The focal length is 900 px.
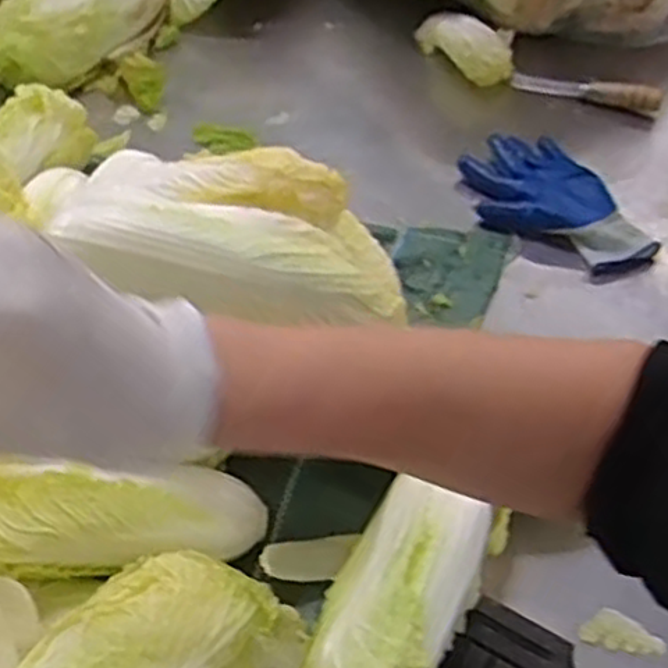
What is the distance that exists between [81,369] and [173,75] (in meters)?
1.11

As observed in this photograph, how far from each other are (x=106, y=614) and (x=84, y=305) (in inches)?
14.20

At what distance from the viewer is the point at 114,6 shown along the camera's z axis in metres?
1.21

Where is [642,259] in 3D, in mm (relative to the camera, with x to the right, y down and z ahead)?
(304, -67, 923)

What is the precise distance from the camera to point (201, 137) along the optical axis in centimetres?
107.8

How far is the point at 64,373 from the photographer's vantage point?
0.795 feet

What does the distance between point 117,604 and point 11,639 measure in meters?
0.09

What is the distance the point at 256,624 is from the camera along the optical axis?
57.8 centimetres

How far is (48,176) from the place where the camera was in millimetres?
914

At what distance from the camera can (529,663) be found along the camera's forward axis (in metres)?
0.57

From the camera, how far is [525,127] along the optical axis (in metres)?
1.16

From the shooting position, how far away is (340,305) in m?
0.60

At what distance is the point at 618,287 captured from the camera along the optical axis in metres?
0.92

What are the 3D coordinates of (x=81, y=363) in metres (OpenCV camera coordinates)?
(-0.069, 0.009, 0.243)

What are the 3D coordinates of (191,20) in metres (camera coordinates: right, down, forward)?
(-0.189, -0.398, 1.248)
